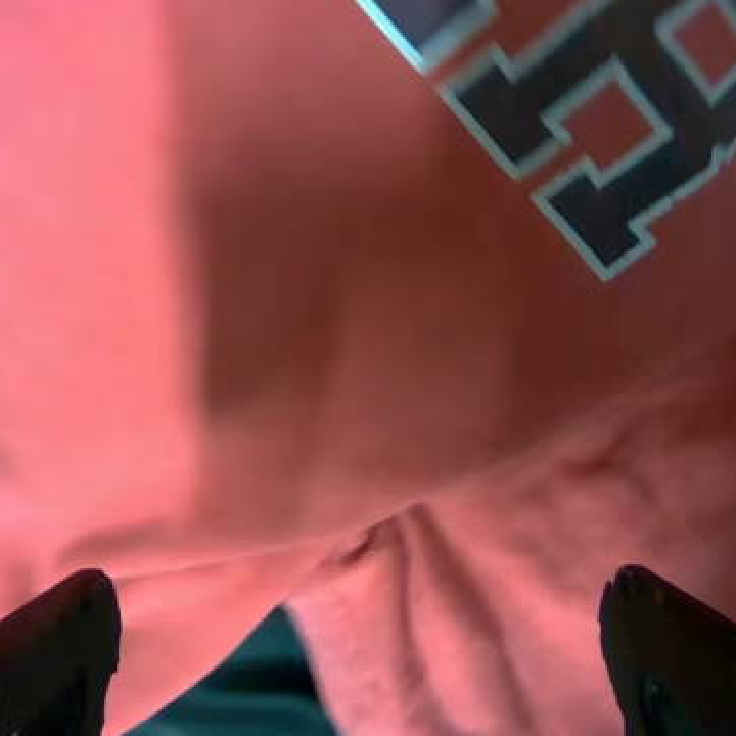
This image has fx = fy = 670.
In the plane at right angles to the fingers, the tool must move to align with the cloth seen at (x=164, y=326) by 3.3 centimeters to the left and 2.8 centimeters up.
Along the tool axis, the cloth seen at (x=164, y=326) sits beyond the tool tip by 3.5 centimeters.
